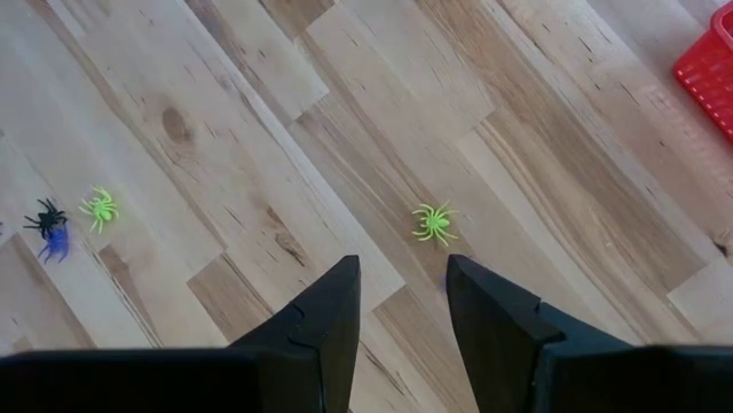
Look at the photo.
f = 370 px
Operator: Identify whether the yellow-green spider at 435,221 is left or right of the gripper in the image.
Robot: right
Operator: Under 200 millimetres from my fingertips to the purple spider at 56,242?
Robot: No.
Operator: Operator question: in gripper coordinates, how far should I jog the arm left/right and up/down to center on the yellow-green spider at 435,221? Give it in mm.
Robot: 34 right, then 47 down
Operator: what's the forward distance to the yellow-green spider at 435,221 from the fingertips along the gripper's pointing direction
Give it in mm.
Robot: 148
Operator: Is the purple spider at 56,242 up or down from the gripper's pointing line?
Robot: down
